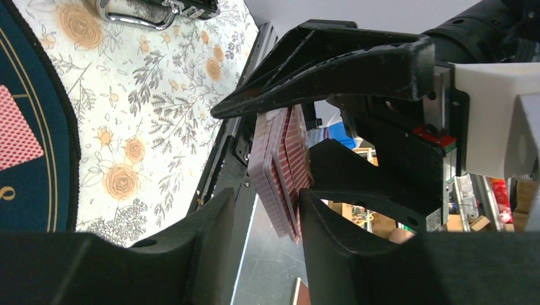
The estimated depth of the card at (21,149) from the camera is 0.228 meters.
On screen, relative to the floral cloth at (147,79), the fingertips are lower.
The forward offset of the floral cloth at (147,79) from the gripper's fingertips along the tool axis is 0.225 meters.
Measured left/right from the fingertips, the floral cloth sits 0.161 meters to the left.
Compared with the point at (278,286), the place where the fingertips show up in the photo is higher.
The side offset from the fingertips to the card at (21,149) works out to 0.209 meters to the left.
